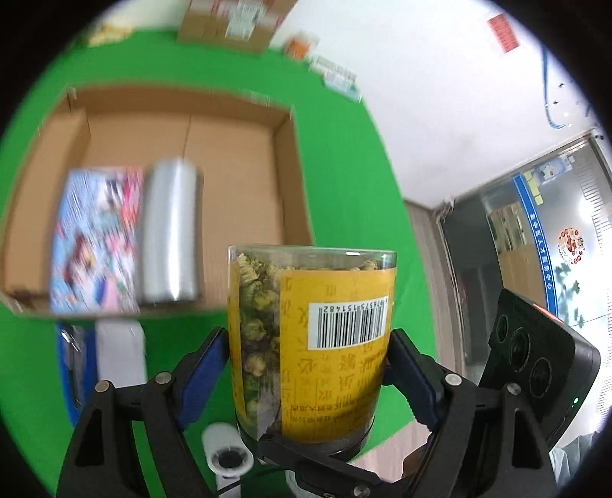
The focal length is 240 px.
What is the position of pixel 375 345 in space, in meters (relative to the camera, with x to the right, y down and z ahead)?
(0.027, 0.032, 0.088)

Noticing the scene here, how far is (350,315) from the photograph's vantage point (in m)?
0.079

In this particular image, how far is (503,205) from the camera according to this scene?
61.56 inches

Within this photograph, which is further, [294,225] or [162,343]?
[294,225]

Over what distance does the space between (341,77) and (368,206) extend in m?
0.545

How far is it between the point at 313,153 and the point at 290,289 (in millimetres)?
446

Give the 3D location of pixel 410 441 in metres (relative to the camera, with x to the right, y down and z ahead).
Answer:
(0.797, 1.369, 1.307)

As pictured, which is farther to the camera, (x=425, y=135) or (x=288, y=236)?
(x=425, y=135)

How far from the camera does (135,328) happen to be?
202mm

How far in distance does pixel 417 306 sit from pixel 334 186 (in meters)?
0.334

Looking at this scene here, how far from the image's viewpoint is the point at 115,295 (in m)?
0.185

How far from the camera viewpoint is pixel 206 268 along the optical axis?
0.286 m

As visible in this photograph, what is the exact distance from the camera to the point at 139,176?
220 millimetres

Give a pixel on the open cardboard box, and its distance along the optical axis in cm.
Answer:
(184, 133), 29.8 cm

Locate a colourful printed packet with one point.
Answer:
(96, 237)

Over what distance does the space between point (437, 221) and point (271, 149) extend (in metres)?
2.281

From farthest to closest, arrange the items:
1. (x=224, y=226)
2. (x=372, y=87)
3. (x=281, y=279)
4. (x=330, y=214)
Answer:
(x=372, y=87) → (x=330, y=214) → (x=224, y=226) → (x=281, y=279)

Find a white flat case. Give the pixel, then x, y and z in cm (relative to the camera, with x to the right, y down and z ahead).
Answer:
(121, 353), at (-20.7, 9.8, 18.5)

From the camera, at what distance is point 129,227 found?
0.678ft

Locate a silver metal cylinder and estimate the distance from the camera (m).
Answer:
(170, 237), 0.199 m

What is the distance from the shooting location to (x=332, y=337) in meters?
0.078

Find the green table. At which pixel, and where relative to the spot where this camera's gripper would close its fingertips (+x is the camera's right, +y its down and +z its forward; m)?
(344, 160), offset (0.086, -0.274, 0.372)
